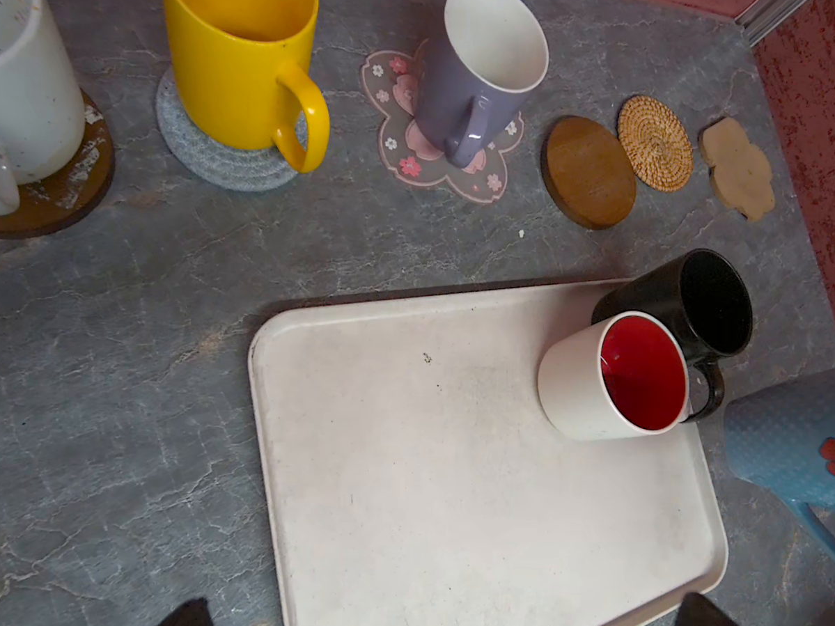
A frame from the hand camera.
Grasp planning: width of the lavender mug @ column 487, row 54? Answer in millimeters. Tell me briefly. roughly 79 millimetres
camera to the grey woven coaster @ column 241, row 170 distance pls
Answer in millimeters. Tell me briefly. Roughly 333 millimetres from the viewpoint.
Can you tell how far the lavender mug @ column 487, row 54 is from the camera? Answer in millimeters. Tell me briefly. The depth is 398 millimetres.
